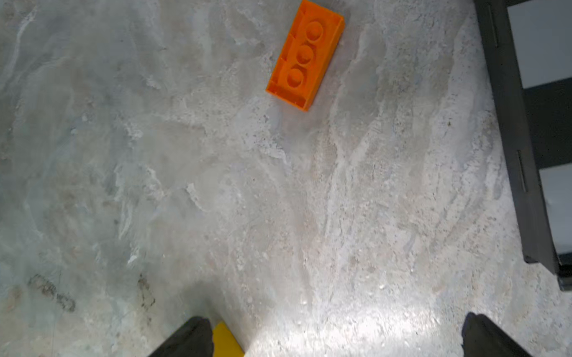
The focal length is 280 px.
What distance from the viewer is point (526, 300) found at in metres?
0.167

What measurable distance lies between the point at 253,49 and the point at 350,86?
0.078 meters

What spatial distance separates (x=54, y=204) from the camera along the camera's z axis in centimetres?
28.2

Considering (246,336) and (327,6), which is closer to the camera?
(327,6)

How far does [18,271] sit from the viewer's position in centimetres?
30.0

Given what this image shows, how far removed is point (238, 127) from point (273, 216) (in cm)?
6.8

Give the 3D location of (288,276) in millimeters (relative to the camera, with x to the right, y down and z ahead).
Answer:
(4, 70, 219)

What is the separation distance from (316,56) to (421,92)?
0.075 meters

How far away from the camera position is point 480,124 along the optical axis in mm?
165

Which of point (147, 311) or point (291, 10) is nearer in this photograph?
point (291, 10)

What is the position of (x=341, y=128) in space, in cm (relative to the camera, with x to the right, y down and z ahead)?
(4.1, -3.3, 19.7)

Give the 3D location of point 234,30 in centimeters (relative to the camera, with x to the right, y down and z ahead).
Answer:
(-3.7, -10.4, 21.8)

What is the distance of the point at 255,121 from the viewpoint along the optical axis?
0.715 ft

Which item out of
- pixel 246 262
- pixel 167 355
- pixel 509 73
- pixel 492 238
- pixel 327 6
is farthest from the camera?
pixel 246 262

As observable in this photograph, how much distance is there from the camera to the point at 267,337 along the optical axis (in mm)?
228

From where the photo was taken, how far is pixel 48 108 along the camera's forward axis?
0.276m

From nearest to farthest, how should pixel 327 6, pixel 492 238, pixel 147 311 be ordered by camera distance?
pixel 492 238 → pixel 327 6 → pixel 147 311

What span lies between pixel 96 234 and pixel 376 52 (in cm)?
26.7

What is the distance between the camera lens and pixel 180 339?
0.297 ft

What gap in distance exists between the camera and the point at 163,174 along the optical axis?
0.807ft

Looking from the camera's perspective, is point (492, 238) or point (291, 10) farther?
point (291, 10)

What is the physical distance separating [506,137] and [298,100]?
135 millimetres

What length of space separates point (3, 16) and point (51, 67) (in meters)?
0.062
